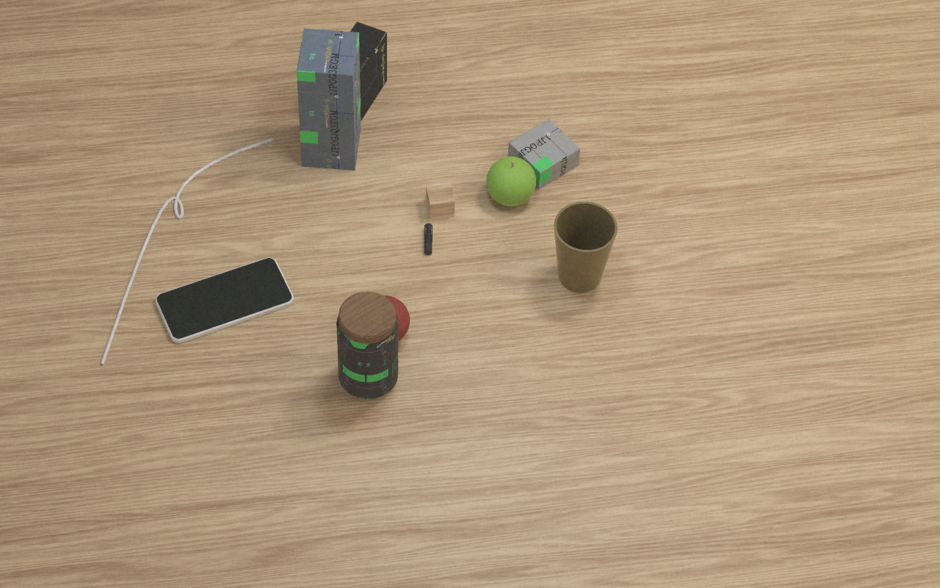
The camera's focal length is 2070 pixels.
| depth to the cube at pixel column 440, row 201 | 2.63 m |
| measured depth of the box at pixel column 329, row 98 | 2.59 m |
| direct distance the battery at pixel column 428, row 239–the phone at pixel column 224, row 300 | 0.27 m |
